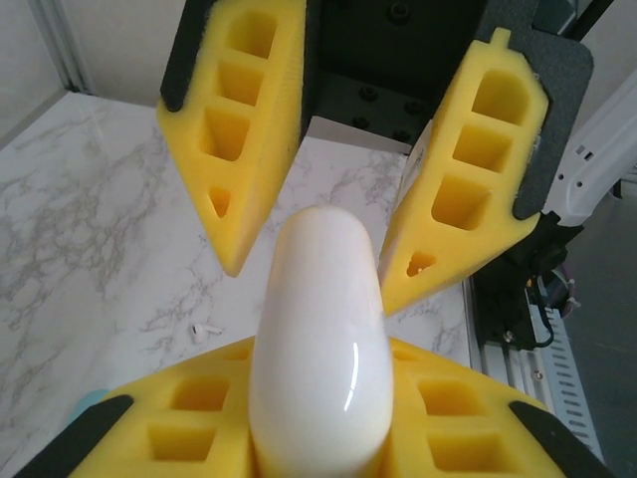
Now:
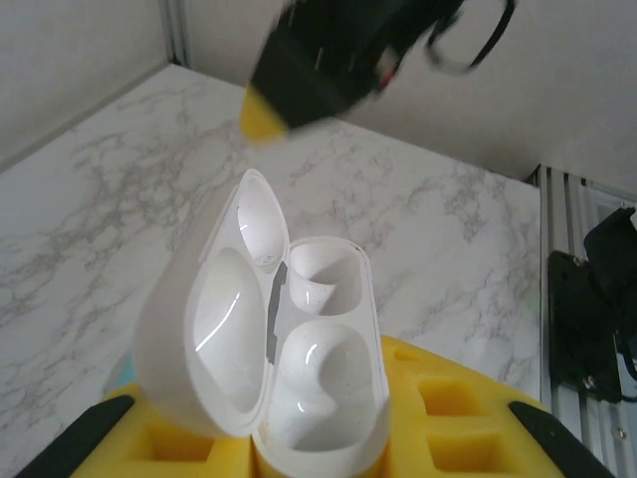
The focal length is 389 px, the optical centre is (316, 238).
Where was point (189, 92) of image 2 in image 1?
[93, 120]
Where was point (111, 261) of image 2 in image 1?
[38, 315]
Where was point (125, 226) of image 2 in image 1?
[47, 276]
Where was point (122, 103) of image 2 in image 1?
[20, 142]
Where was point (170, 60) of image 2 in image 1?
[66, 87]
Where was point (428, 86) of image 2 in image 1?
hidden
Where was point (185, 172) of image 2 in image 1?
[103, 207]
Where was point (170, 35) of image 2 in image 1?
[61, 61]
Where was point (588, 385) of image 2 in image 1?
[508, 339]
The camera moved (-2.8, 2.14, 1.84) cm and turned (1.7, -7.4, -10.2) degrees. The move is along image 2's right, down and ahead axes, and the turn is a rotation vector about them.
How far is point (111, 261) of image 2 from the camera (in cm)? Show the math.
Same point in image 1: (38, 315)
Lens distortion: small
Without the rotation = (38, 315) rotated by (-1.7, 7.4, 10.2) degrees = (97, 278)
Parallax in y = 278 − 261 = 17 px
Pixels from centre = 278 − 238 = 40 px
Depth = (focal length × move down − pixels from centre × move ahead) / parallax = (389 × 2.14 − 40 × 1.84) / 17 = (832.46 − 73.6) / 17 = 758.86 / 17 = 44.6 cm
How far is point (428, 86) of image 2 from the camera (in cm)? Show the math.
Same point in image 1: hidden, so can't triangulate
Estimated depth ≈ 65.9 cm
